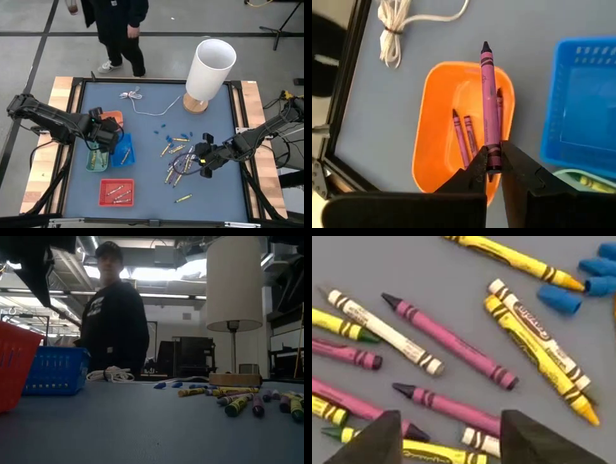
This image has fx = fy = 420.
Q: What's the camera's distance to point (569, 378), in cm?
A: 23.6
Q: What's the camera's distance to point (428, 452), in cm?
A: 21.8
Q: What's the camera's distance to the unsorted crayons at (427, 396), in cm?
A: 22.6
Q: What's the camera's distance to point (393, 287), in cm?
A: 25.0
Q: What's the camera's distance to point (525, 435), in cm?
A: 9.1
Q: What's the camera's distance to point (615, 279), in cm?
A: 25.4
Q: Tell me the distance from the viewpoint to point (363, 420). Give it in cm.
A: 22.4
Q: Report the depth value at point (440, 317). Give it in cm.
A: 24.6
